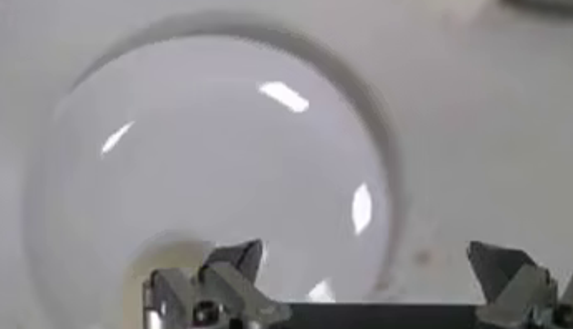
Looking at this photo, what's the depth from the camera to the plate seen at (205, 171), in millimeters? The depth is 494 mm.
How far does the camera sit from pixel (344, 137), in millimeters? The depth is 492 mm.
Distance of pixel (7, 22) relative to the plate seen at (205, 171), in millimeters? roughly 202 mm
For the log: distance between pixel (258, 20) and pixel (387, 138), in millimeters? Somewhere around 159 mm.
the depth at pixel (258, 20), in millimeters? About 484 mm.
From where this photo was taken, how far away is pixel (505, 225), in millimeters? I'd say 533 mm.
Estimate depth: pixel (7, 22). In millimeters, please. Estimated at 468 mm.
